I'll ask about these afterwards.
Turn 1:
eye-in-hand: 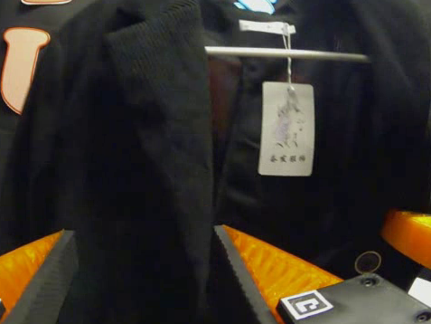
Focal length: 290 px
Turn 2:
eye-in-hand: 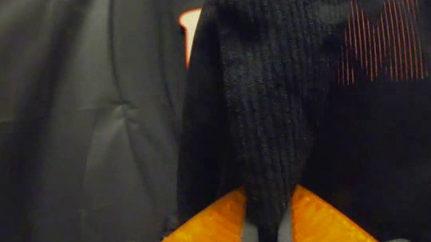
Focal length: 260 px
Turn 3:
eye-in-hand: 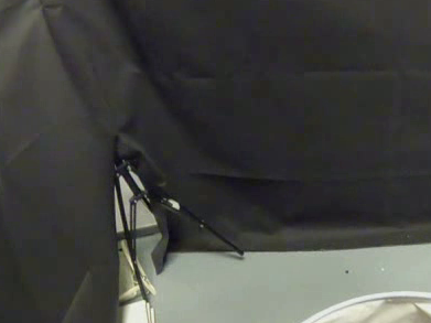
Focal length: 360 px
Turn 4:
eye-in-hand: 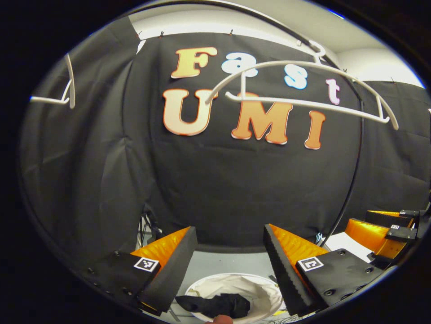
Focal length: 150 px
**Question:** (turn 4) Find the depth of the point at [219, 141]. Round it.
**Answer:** 79cm

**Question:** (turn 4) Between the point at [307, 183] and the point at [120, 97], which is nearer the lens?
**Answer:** the point at [120, 97]

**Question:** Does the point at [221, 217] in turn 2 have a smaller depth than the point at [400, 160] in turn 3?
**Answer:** yes

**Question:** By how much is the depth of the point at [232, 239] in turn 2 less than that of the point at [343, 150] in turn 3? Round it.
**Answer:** 75cm

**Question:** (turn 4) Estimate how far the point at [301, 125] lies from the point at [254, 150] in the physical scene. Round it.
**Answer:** 34cm

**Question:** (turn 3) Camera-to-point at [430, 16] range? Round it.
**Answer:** 58cm

